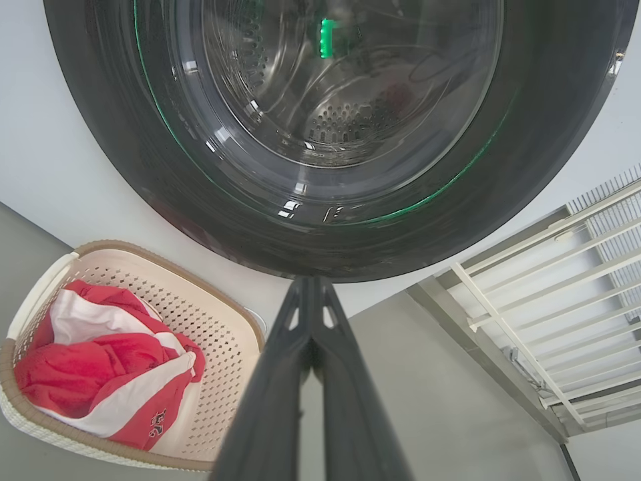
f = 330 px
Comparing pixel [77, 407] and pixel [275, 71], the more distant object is pixel [275, 71].
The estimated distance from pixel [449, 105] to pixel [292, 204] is 201 millimetres.
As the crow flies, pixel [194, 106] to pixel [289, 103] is 109 millimetres.
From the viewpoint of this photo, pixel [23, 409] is 252 millimetres away.
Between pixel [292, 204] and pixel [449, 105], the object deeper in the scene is pixel [292, 204].
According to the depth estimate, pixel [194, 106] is 342 millimetres from the camera.
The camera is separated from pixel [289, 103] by 383 millimetres.
